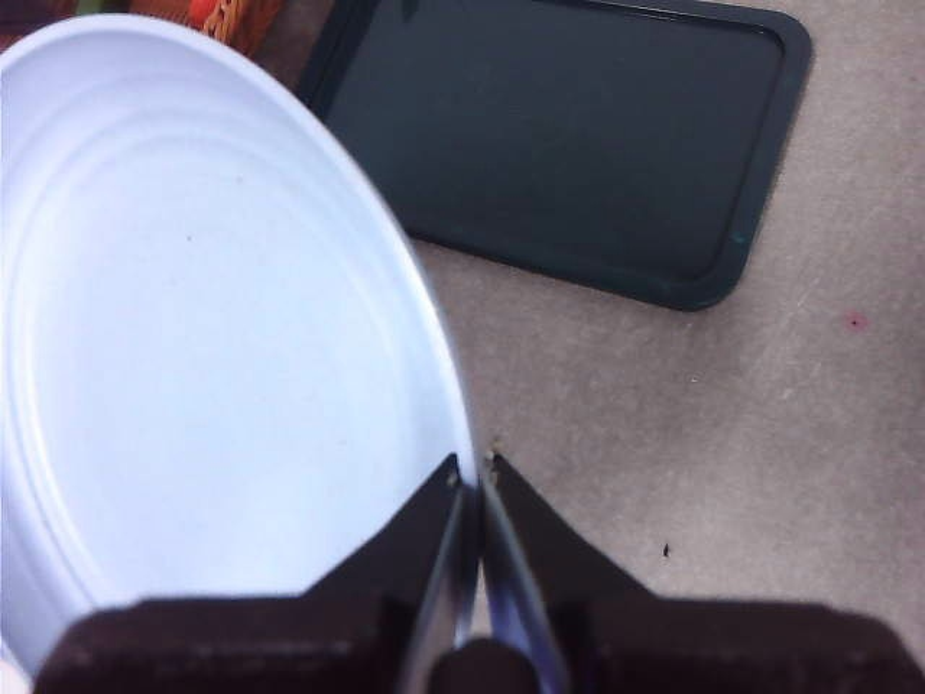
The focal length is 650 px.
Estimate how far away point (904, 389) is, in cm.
28.5
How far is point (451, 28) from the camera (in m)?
0.378
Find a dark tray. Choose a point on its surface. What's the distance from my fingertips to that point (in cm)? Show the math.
Where the fingertips would meet: at (479, 501), depth ≈ 12.3 cm
Dark tray: at (593, 143), depth ≈ 34.0 cm
Forward = object depth - fingertip depth = 34.0 - 12.3 = 21.7 cm
Right of the fingertips ≈ 6.1 cm
Down from the fingertips ≈ -13.5 cm
Straight-line distance = sqrt(forward^2 + right^2 + down^2) = sqrt(21.7^2 + 6.1^2 + (-13.5)^2) = 26.3 cm
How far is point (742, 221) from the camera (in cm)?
31.1
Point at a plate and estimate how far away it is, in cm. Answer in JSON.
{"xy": [233, 391], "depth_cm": 17.5}
